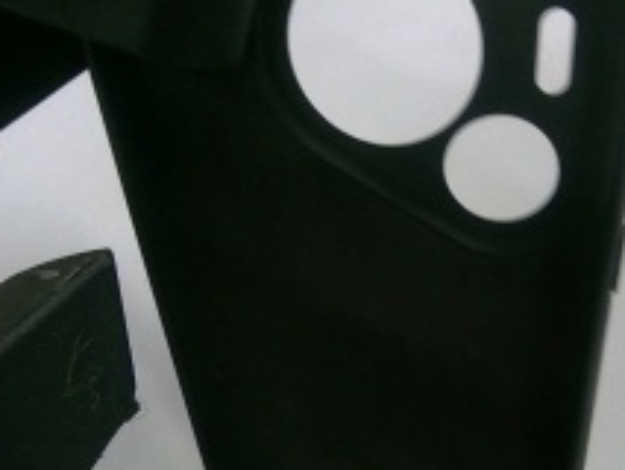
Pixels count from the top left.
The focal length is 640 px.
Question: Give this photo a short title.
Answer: Black phone case on white

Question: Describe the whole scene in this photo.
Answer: A black phone case with two round cutouts and a pill-shaped one lies on a plain white surface. Dark gripper parts show at the left and upper left edges, and the one at lower left has light scratches on it. The picture is dim and a little blurry.

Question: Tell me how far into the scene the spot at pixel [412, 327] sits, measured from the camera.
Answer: Close to 0.109 m.

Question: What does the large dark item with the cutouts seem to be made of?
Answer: It seems to be made of smooth plastic or a rubbery material.

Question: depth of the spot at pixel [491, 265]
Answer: The depth is 0.099 m.

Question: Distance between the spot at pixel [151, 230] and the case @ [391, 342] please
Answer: Around 0.045 m.

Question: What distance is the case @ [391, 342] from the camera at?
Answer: The camera is 0.111 m from the case @ [391, 342].

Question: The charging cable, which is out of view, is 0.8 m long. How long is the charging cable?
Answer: 0.8 m

